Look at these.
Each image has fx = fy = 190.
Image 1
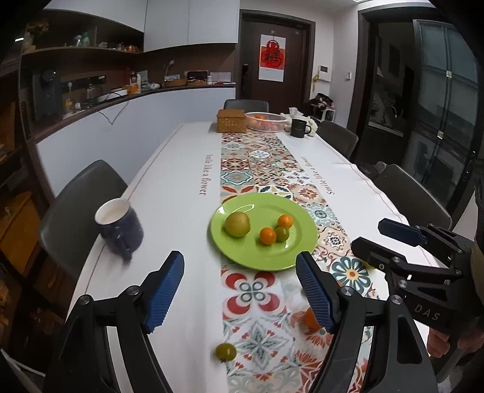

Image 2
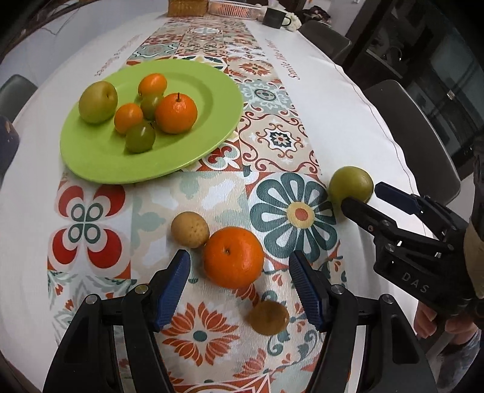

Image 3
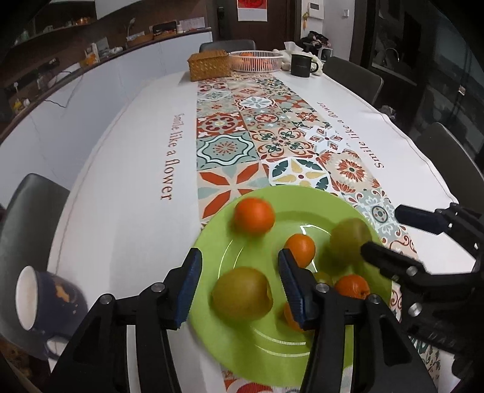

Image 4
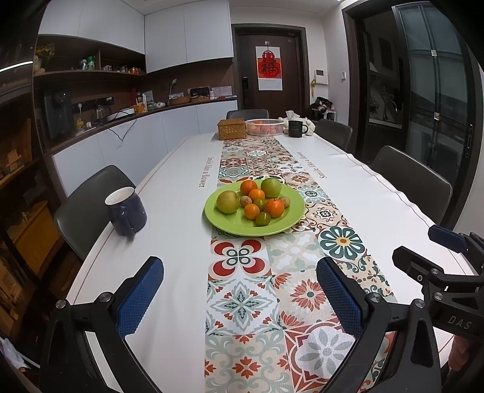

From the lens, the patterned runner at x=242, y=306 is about 22.9 centimeters away.
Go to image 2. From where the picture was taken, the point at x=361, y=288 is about 15.2 centimeters away.
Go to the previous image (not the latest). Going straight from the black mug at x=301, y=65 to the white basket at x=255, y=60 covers 18.2 centimeters.
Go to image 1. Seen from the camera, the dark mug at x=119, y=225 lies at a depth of 27.6 centimeters.
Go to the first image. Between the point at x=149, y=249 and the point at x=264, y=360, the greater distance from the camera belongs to the point at x=149, y=249.
